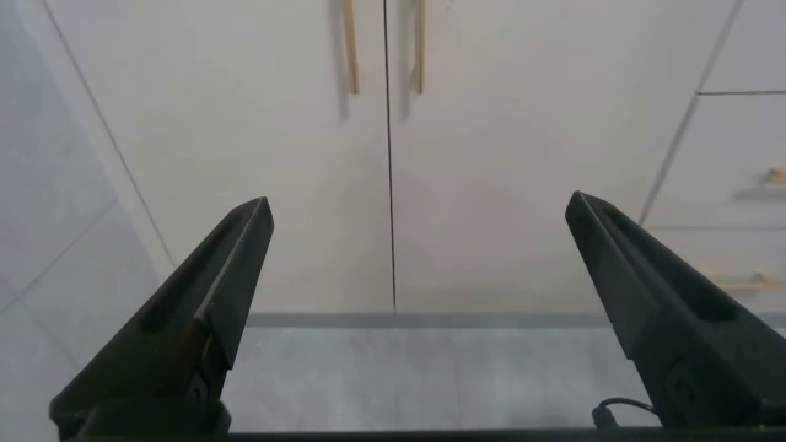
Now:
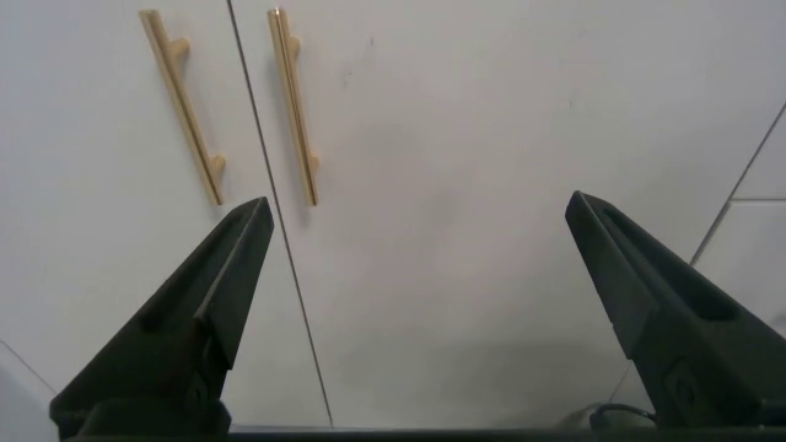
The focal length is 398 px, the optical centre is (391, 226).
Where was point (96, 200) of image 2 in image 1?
[265, 92]
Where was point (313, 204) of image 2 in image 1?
[419, 92]
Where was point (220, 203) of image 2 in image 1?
[356, 92]
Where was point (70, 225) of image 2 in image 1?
[241, 112]
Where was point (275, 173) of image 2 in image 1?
[391, 71]
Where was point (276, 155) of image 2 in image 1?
[394, 57]
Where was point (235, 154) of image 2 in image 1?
[368, 56]
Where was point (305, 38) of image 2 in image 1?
out of view
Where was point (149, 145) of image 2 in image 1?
[314, 50]
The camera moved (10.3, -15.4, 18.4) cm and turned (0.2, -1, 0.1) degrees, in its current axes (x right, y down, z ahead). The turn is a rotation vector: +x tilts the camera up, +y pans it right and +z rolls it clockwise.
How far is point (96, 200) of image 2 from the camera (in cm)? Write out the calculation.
Match in image 1: (265, 92)
Lens distortion: small
Without the rotation = (265, 92) rotated by (-0.2, 1, -0.1) degrees = (273, 94)
Parallax in x = 273 - 96 = 177 px
Pixels from centre = 273 - 391 = -118 px
Depth = (focal length * move right - pixels from centre * move ahead) / parallax = (398 * 10.3 - (-118) * 18.4) / 177 = (4099.4 - (-2171.2)) / 177 = 6270.6 / 177 = 35.4 cm
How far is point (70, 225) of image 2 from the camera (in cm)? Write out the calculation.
Match in image 1: (241, 112)
Lens distortion: small
Without the rotation = (241, 112) rotated by (-0.2, 1, -0.1) degrees = (249, 114)
Parallax in x = 249 - 70 = 179 px
Pixels from centre = 249 - 391 = -142 px
Depth = (focal length * move right - pixels from centre * move ahead) / parallax = (398 * 10.3 - (-142) * 18.4) / 179 = (4099.4 - (-2612.8)) / 179 = 6712.2 / 179 = 37.5 cm
